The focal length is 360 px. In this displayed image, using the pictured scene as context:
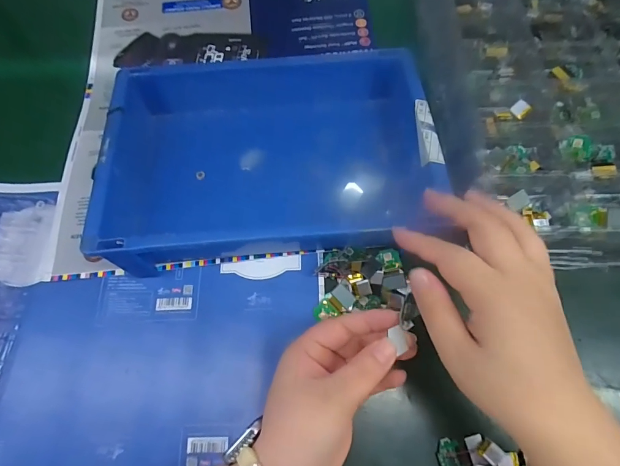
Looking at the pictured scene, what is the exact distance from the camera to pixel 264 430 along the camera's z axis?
0.784ft

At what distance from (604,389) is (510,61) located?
328 mm

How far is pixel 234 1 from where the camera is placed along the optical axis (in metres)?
0.512

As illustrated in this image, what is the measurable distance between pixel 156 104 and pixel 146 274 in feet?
0.581

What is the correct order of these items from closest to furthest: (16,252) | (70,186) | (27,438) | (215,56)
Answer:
(27,438) < (16,252) < (70,186) < (215,56)

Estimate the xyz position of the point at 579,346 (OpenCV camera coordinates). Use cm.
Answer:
(24.0, 10.1, 32.2)

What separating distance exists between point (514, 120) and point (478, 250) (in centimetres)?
20.7

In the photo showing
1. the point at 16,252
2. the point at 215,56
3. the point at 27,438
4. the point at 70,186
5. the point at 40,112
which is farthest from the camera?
the point at 40,112

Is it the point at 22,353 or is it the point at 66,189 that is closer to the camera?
the point at 22,353

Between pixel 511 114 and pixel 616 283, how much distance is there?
0.185 m

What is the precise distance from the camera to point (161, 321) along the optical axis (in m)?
0.330

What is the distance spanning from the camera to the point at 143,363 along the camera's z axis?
0.318 metres

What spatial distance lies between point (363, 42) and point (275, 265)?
0.328m

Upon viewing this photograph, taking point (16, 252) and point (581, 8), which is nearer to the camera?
point (16, 252)

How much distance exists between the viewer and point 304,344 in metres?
0.255

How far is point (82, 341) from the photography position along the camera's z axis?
1.055 feet

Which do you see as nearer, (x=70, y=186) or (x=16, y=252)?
(x=16, y=252)

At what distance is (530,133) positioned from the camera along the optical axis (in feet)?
1.156

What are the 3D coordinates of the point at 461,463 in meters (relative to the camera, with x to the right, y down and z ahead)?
(0.120, 0.183, 0.287)

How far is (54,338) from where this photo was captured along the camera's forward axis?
32.4cm

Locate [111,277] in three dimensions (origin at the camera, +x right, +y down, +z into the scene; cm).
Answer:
(-18.9, 4.2, 34.4)

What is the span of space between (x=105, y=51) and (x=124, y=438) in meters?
0.468

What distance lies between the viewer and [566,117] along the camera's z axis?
0.360m
